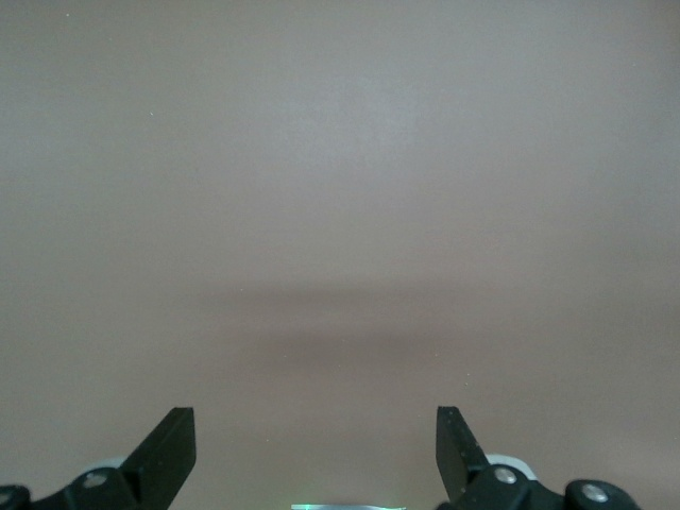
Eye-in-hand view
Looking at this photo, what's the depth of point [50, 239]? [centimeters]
62.5 cm
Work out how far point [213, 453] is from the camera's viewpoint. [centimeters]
67.7 cm
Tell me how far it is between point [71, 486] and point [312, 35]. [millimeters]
595 mm
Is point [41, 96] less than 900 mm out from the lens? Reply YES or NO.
YES
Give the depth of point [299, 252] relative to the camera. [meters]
0.620 m
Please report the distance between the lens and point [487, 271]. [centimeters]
61.7 cm
